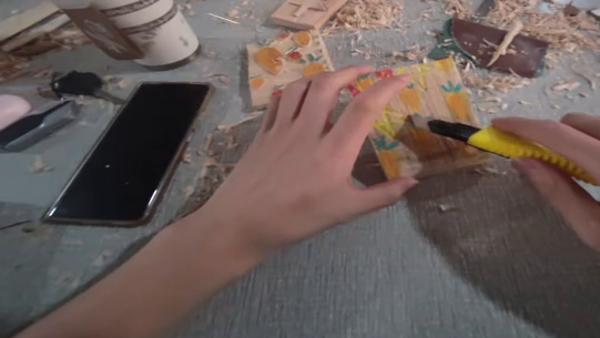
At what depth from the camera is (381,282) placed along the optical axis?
0.853ft

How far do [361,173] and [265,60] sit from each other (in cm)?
17.8

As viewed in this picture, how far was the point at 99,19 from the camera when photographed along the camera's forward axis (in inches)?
11.32

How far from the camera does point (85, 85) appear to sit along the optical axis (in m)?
0.394

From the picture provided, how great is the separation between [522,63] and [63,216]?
1.408ft

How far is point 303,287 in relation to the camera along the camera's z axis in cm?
27.1

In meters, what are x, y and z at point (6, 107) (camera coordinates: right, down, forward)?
(-0.268, -0.080, 0.376)

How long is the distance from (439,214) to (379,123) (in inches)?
3.86

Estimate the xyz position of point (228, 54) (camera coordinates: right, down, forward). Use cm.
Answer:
(-8.0, -16.2, 37.5)

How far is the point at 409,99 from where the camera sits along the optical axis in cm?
24.9

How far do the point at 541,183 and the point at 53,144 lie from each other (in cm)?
40.2

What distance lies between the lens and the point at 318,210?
0.763 feet

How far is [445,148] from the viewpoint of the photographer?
25.4cm

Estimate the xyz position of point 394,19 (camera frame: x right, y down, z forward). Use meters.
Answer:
(0.106, -0.226, 0.356)

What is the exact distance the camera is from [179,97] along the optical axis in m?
0.384

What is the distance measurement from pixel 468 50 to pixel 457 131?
16.3cm

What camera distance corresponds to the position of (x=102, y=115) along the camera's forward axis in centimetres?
37.3

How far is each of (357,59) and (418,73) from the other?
0.115 m
